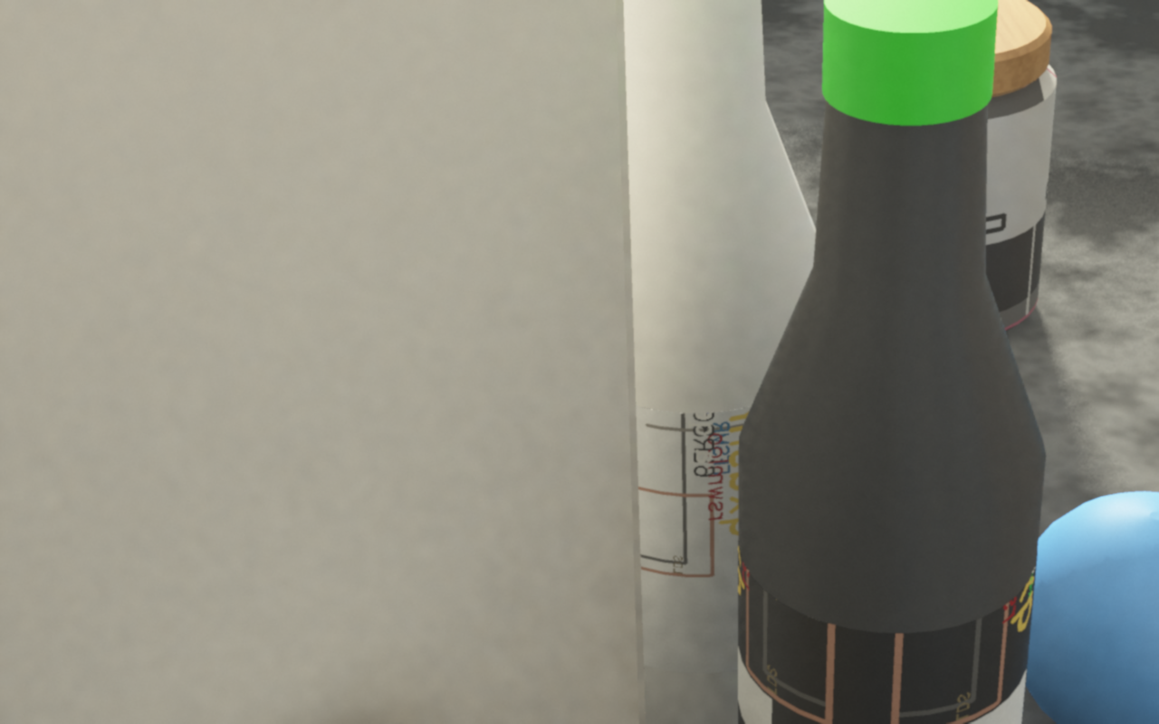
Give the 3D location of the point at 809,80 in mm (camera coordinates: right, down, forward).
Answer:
(100, -123, 904)

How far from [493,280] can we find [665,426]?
106 mm

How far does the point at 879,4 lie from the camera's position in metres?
0.359

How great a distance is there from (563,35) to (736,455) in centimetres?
14.2

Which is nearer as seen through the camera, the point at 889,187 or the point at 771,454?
the point at 889,187

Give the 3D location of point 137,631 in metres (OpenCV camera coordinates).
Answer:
(-0.077, 0.047, 0.358)

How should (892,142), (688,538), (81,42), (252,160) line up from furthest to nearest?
(688,538), (892,142), (252,160), (81,42)

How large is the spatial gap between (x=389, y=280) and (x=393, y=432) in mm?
31

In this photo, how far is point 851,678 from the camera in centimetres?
40.2

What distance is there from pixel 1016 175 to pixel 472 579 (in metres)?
0.334

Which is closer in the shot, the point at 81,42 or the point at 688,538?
the point at 81,42

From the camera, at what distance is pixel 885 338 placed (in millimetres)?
376

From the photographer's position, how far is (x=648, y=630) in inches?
19.67

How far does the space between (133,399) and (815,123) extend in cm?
56.5

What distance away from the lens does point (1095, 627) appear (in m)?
0.495

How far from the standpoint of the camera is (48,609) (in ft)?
1.133

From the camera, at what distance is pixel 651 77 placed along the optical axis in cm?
44.1

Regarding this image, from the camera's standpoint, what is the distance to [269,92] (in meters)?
0.329

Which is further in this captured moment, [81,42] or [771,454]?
[771,454]

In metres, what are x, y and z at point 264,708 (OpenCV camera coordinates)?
(-0.058, 0.064, 0.382)

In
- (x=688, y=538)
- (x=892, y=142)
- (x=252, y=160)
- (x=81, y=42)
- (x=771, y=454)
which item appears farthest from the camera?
(x=688, y=538)

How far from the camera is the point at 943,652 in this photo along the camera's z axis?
1.305 feet

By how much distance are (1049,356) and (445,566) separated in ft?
1.177
